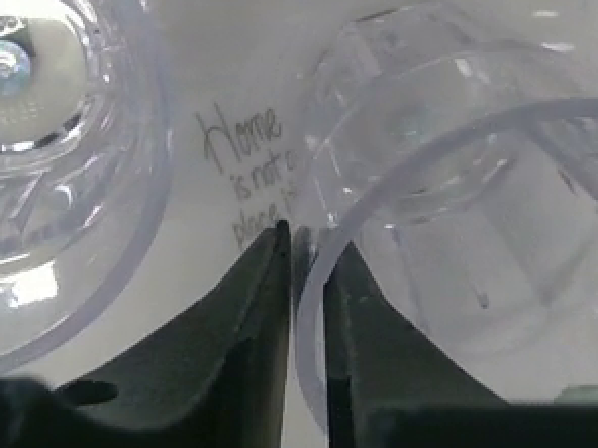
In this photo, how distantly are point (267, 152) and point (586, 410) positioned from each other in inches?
7.51

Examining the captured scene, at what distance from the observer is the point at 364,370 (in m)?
0.084

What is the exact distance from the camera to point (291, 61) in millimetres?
214

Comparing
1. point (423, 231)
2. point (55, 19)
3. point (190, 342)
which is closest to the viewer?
point (190, 342)

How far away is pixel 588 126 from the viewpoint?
226 mm

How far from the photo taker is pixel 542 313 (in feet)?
0.800

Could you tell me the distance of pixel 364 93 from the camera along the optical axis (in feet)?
0.712

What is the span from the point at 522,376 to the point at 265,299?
157 mm

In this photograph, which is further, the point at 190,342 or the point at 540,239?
the point at 540,239

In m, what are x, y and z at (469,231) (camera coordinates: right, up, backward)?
(0.049, -0.002, -0.226)

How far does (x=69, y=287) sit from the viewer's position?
22.4 centimetres

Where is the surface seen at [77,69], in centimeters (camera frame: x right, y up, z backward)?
(-5.7, 4.0, -20.5)

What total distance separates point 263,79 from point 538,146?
80 millimetres

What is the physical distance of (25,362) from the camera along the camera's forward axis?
0.749 feet

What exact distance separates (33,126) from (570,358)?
0.580 feet

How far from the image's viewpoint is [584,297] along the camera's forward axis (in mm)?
246

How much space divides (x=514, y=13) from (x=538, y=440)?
0.677 ft

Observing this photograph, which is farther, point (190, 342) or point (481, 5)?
point (481, 5)

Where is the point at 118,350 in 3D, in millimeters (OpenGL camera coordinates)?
(-51, -36, -233)

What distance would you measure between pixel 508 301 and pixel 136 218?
0.367ft

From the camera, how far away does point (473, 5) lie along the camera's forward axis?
0.217 metres

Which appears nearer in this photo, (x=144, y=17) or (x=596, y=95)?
(x=144, y=17)

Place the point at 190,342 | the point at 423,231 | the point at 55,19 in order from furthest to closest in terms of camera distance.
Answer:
the point at 423,231, the point at 55,19, the point at 190,342
